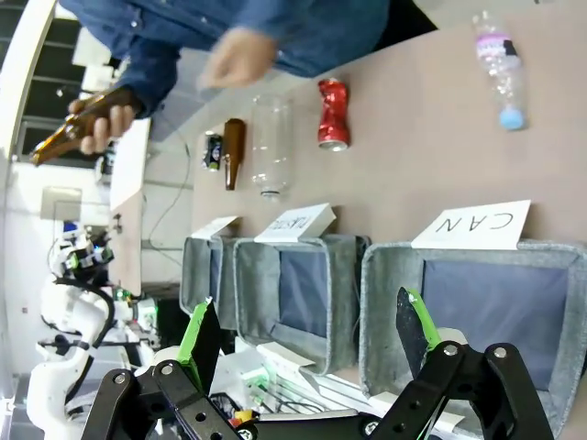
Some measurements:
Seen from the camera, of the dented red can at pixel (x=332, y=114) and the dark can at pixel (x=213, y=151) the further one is the dark can.
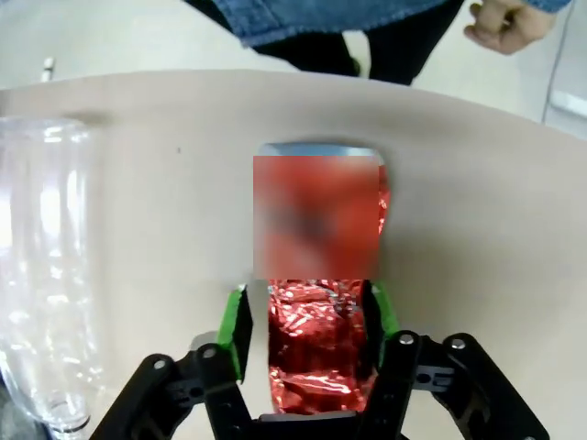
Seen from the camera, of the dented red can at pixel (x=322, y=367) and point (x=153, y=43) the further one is point (x=153, y=43).
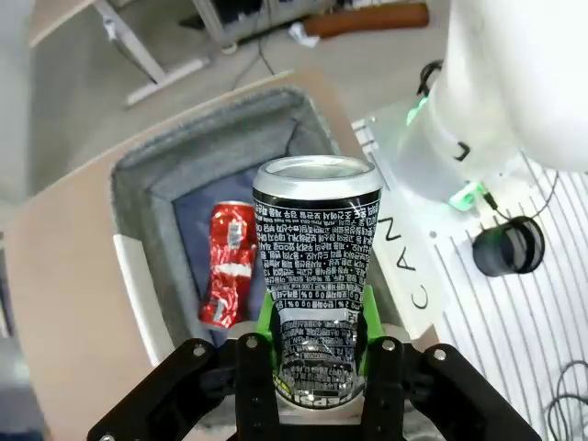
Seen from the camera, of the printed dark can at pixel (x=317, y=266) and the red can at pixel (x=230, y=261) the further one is the red can.
